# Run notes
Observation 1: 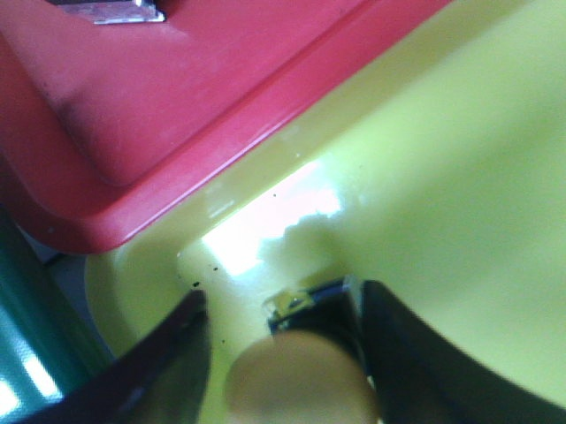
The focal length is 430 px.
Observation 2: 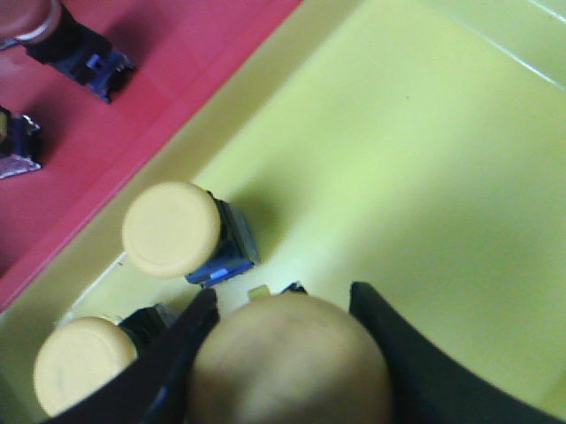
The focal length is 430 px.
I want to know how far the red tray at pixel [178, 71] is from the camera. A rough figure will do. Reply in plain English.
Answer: Measured from the camera, the red tray at pixel [178, 71] is 27 cm away.
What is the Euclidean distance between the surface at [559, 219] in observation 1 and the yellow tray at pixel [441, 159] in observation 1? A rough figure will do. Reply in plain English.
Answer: The surface at [559, 219] in observation 1 and the yellow tray at pixel [441, 159] in observation 1 sit about 5 cm from each other.
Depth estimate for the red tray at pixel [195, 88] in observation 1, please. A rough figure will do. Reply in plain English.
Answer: Measured from the camera, the red tray at pixel [195, 88] in observation 1 is 18 cm away.
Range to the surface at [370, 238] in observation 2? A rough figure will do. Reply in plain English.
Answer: The camera is separated from the surface at [370, 238] in observation 2 by 22 cm.
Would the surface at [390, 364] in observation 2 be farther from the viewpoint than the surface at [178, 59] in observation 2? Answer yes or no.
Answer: no
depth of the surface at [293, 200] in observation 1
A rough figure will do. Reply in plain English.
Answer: The camera is separated from the surface at [293, 200] in observation 1 by 18 cm.
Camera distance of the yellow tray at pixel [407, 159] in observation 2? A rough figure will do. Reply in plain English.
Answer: Looking through the camera, the yellow tray at pixel [407, 159] in observation 2 is about 23 cm away.
